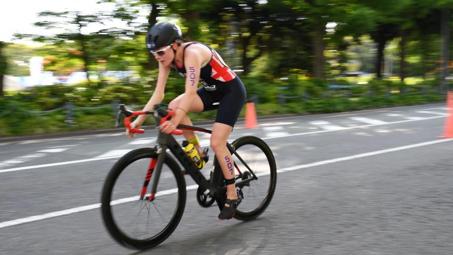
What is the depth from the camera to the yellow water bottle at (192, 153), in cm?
401.6
